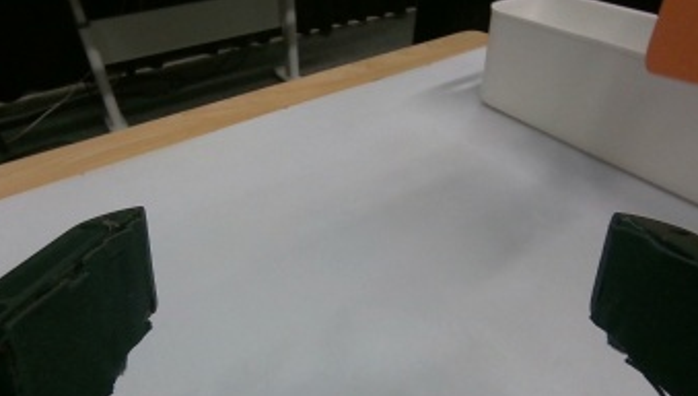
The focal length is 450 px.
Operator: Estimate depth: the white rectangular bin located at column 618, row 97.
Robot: 352 millimetres.
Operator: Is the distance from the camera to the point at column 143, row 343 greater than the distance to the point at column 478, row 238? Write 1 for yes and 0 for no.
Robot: 0
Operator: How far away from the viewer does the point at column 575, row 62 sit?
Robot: 368 millimetres.
